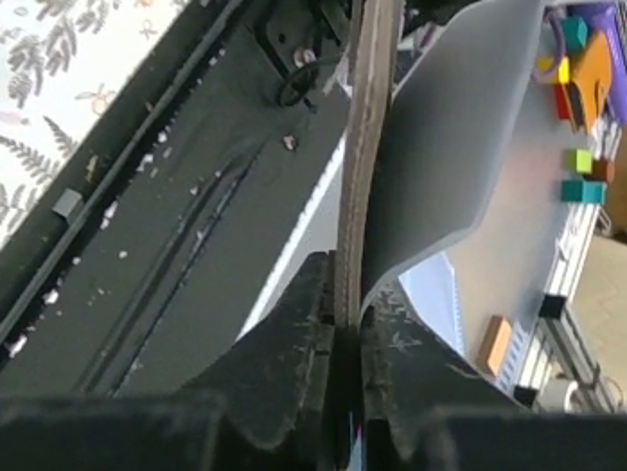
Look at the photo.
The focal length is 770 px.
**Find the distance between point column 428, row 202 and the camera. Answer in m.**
0.109 m

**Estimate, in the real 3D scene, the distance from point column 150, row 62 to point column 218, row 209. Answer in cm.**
9.3 cm

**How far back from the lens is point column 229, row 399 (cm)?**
8.0 cm

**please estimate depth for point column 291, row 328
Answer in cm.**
10.3 cm

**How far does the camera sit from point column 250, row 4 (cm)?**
45.7 cm

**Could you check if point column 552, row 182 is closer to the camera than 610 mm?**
No

